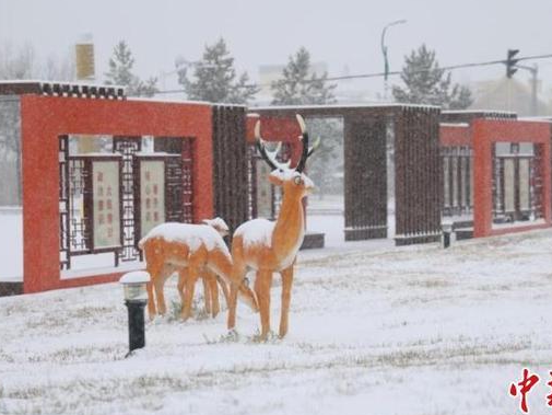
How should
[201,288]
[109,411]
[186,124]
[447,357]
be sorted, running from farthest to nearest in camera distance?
[186,124]
[201,288]
[447,357]
[109,411]

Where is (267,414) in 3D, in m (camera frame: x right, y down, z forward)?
(-0.06, 1.44, 7.91)

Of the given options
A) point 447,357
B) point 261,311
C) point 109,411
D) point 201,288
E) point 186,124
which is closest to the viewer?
point 109,411

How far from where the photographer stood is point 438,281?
20036 millimetres

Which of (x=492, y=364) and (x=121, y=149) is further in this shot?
(x=121, y=149)

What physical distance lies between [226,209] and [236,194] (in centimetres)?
52

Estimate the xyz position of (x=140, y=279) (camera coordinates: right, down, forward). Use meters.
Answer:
(-1.44, 0.77, 12.04)

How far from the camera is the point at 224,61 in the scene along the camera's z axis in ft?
224

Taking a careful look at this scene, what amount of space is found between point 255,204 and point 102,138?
42.8 meters

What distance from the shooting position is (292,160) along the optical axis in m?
32.2

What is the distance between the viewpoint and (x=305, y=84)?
7105 centimetres

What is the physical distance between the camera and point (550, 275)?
20.8m

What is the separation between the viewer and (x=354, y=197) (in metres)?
35.1

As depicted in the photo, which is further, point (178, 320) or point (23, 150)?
point (23, 150)

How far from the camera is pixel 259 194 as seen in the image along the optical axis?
31052mm

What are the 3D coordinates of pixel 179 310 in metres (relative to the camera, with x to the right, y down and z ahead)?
(-1.31, 1.40, 15.41)

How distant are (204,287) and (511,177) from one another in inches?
899

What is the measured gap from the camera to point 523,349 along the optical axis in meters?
11.4

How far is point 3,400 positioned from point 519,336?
244 inches

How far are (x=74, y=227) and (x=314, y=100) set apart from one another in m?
50.0

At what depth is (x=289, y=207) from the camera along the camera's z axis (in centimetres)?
1355

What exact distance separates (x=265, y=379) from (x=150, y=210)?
13.5m

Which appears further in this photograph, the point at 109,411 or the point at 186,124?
the point at 186,124
